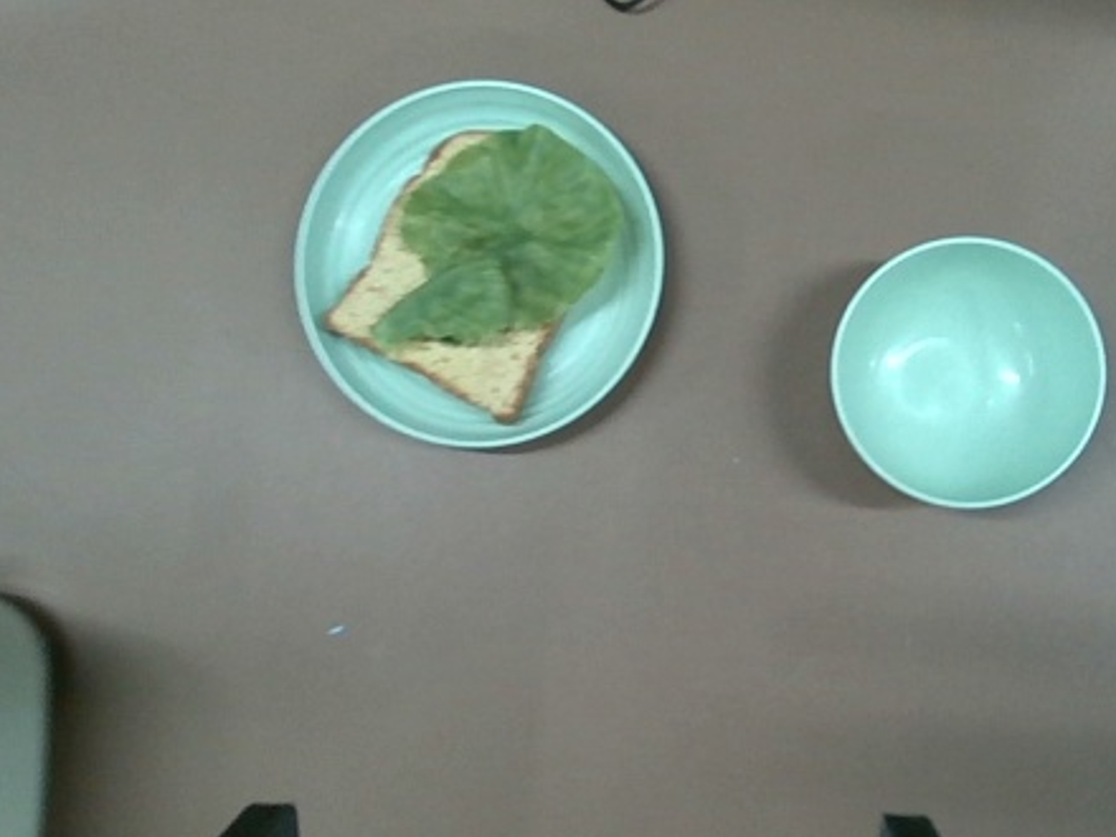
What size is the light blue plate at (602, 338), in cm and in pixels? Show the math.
True size ~ 20.0 cm
Opposite edges: (295, 265), (663, 265)
Size in the image = 663 - 295 = 368 px
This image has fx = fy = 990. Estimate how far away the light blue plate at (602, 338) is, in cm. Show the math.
Depth = focal length * true size / size in the image = 990 * 20.0 / 368 = 53.8 cm
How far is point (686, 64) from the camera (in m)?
0.550
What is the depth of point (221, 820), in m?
0.551
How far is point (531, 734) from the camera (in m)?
0.544
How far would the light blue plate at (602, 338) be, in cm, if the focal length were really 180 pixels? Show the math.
Depth = focal length * true size / size in the image = 180 * 20.0 / 368 = 9.8 cm
